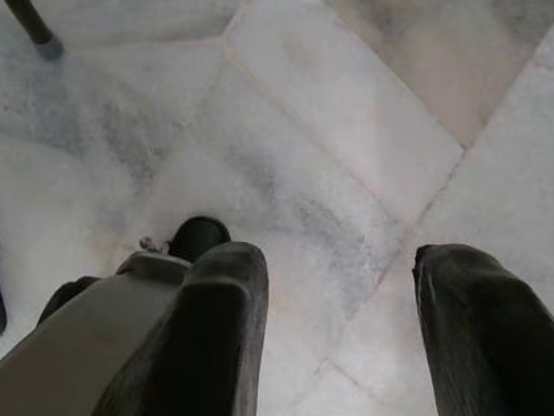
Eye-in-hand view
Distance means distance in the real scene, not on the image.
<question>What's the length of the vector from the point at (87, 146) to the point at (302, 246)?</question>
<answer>Straight line: 27.2 centimetres.</answer>
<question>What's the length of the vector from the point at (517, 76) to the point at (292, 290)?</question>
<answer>Straight line: 37.4 centimetres.</answer>
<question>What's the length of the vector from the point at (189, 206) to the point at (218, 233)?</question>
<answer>Straight line: 4.9 centimetres.</answer>
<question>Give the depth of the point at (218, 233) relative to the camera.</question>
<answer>That's 62.1 centimetres.</answer>
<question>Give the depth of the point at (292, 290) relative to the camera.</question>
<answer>About 64.1 centimetres from the camera.</answer>
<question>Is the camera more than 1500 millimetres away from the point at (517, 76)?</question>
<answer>no</answer>
